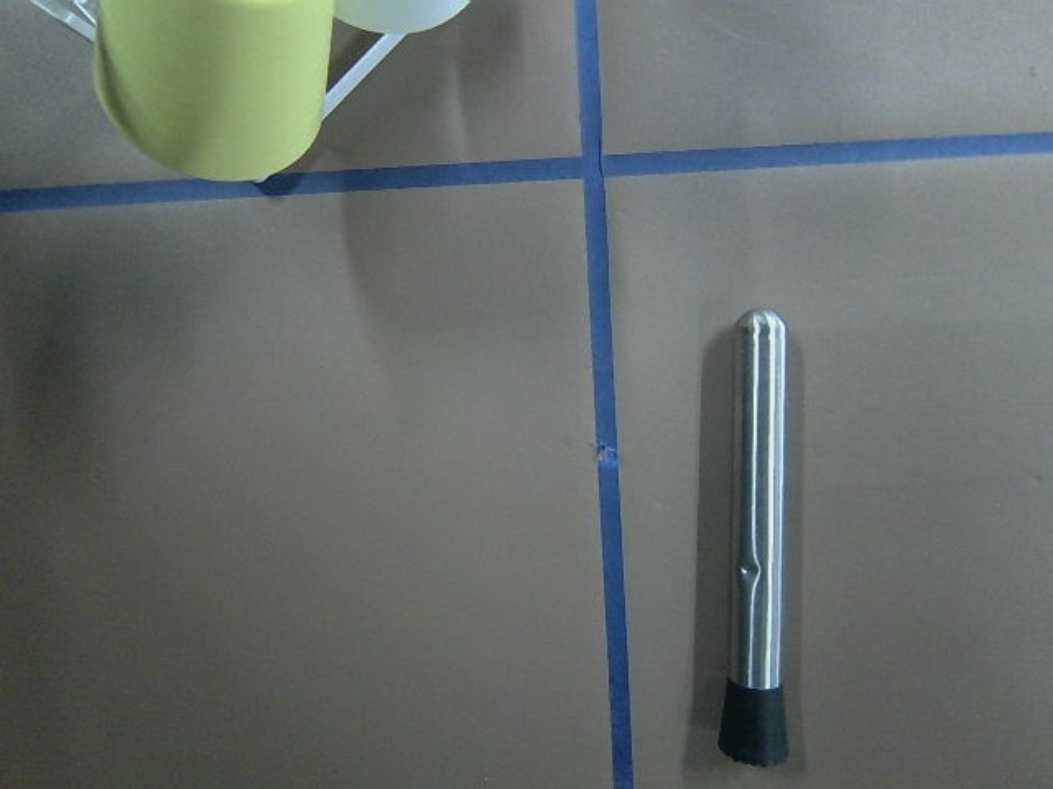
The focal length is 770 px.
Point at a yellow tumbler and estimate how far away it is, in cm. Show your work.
Position in the image: (214, 83)
Endpoints: (96, 90), (324, 90)
Size in pixels = 324 − 96 = 228 px
True size ≈ 7.1 cm
Distance from the camera = focal length × true size ÷ size in pixels = 770 × 7.1 ÷ 228 = 24.0 cm
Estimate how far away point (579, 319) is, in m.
0.357
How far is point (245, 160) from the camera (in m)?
0.256
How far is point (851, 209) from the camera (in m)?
0.355
